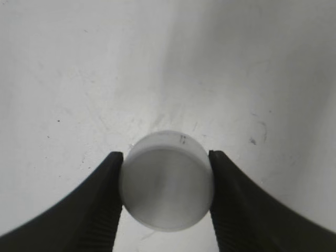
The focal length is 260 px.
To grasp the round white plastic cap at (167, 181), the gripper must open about 38 mm.
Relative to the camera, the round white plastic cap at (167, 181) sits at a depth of 103 mm.
